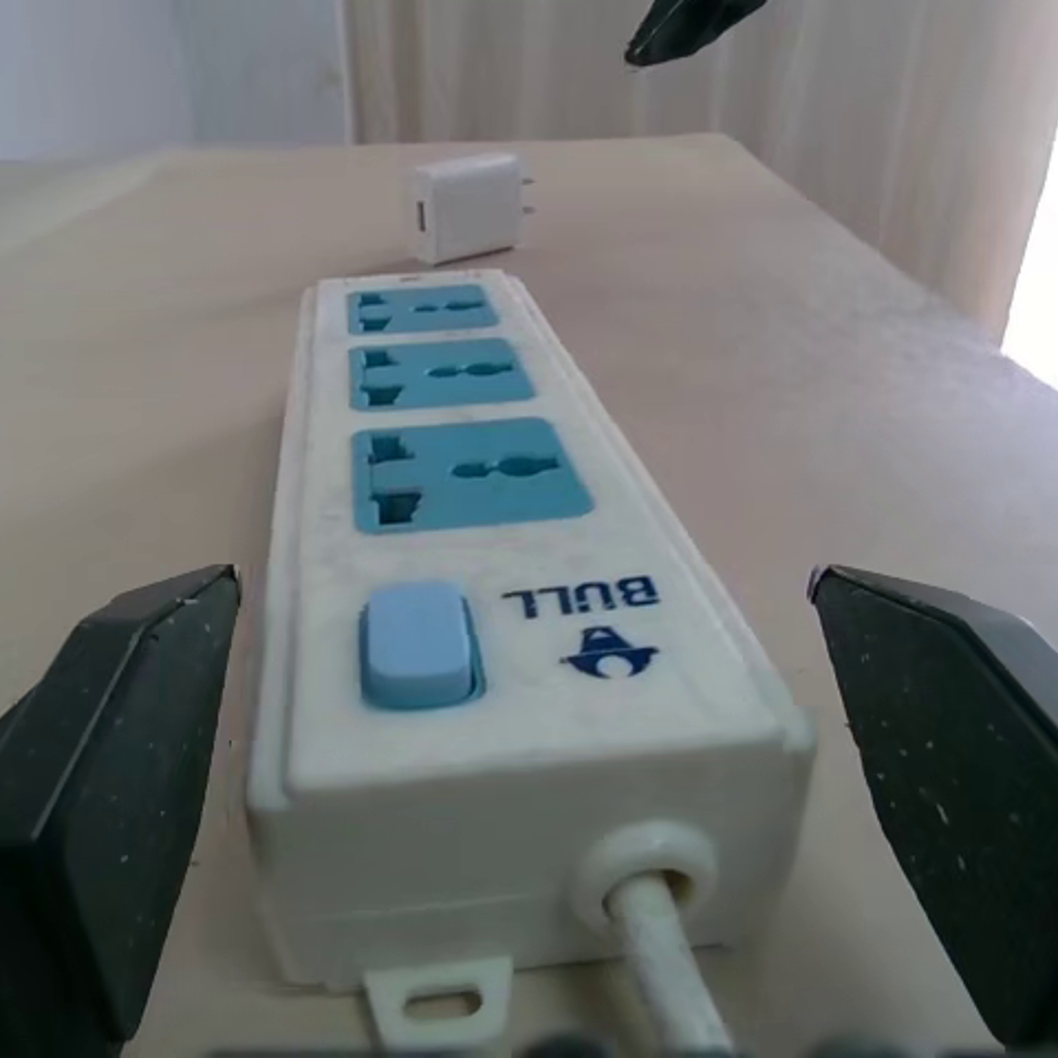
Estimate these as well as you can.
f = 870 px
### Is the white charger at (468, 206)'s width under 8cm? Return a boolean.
True

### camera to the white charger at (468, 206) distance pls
Around 34.5cm.

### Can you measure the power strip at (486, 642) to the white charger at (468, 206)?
Roughly 28.4cm in a straight line.

